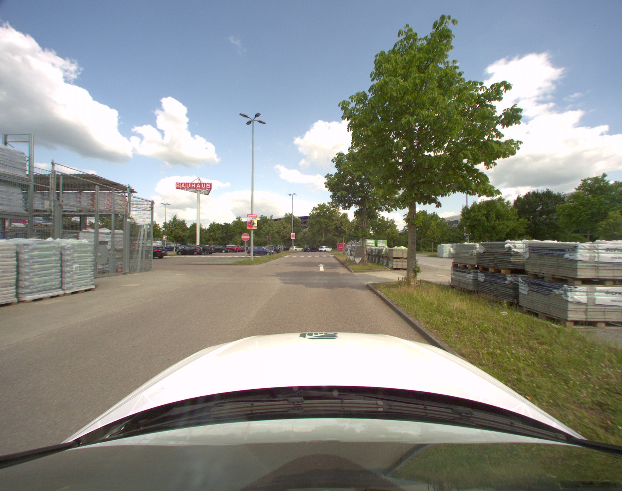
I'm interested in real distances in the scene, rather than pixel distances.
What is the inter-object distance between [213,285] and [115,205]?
890 centimetres

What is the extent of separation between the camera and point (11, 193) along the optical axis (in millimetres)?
8073

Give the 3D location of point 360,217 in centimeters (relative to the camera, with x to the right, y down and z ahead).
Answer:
(276, -164, 1425)

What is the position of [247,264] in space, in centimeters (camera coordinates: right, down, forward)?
(-513, 151, 1761)

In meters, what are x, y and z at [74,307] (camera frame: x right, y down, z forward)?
(-5.78, 1.50, 5.60)

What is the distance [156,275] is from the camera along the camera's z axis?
1152cm

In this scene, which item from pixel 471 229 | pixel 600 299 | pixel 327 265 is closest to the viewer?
pixel 600 299

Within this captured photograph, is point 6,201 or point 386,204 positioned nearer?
point 6,201

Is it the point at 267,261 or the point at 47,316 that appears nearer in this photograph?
the point at 47,316

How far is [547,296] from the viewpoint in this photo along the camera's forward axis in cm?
417

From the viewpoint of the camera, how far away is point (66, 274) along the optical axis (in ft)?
22.8

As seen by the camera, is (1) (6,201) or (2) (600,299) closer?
(2) (600,299)

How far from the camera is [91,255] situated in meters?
7.56

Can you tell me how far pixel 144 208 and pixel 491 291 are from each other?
640 inches

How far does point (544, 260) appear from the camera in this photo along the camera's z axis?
4319 millimetres

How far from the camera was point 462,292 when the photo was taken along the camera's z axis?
6189 millimetres

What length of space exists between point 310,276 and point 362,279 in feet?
8.59

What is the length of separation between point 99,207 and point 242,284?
9.90 meters

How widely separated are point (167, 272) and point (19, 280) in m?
7.06

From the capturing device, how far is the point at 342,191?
13253 millimetres

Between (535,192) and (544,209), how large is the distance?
6.12 meters

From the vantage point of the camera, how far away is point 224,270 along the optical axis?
14089 mm

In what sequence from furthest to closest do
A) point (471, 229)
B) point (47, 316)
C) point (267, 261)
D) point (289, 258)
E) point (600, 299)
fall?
1. point (471, 229)
2. point (289, 258)
3. point (267, 261)
4. point (47, 316)
5. point (600, 299)
